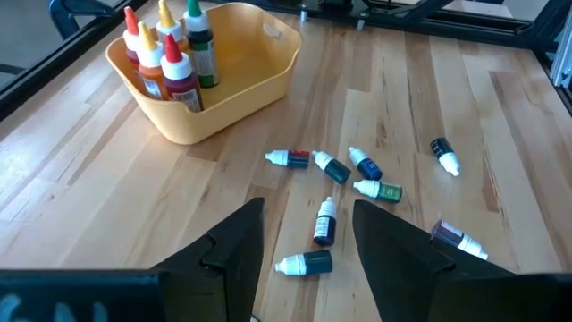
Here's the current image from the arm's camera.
Horizontal and vertical move so the jaws point at the orange-yellow tray at pixel (234, 85)?
A. 3.5 inches to the right, 0.7 inches up B. 3.5 inches to the left, 0.7 inches up
B
What is the remaining forward travel for the fingers to reach the orange-yellow tray at pixel (234, 85)?
A. 8.5 inches B. 13.2 inches C. 5.5 inches
B
